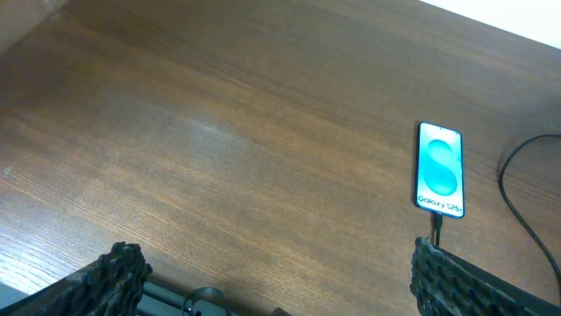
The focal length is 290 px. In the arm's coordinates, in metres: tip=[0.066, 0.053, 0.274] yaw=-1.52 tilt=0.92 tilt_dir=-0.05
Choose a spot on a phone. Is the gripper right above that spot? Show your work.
Phone: pixel (439, 179)
Where the gripper would land: (249, 287)
Gap right in the image ~ 0.289 m
Gap up in the image ~ 0.159 m
Image right, in the arm's axes = (cos(yaw), sin(yaw)) = (cos(-1.52), sin(-1.52)) = (0.051, -0.999)
Image up, in the arm's axes = (-sin(yaw), cos(yaw)) = (0.999, 0.051)
Move = gap right * image right + gap up * image up = 0.289 * (0.051, -0.999) + 0.159 * (0.999, 0.051) = (0.174, -0.281) m
Target = tip + move = (0.066, 0.053) + (0.174, -0.281) = (0.240, -0.228) m
Distance to move = sqrt(0.174**2 + (-0.281)**2) = 0.331 m
Lined up (within 0.02 m)? 0.331 >= 0.02, so no
